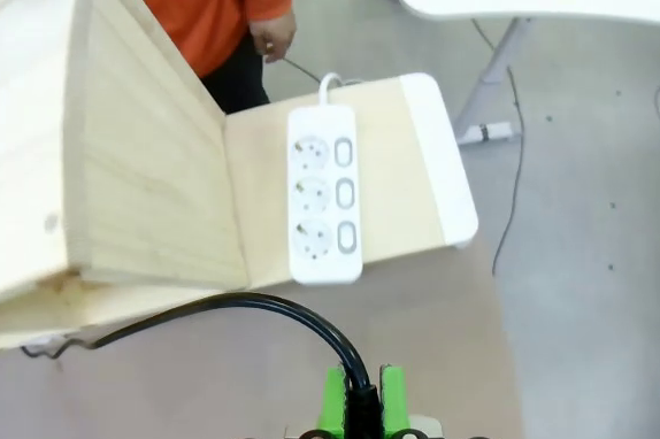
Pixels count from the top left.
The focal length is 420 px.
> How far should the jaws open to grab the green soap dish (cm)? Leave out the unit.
Not found.
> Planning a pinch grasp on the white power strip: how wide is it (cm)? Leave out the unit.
6.8
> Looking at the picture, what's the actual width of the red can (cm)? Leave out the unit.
Not in frame.
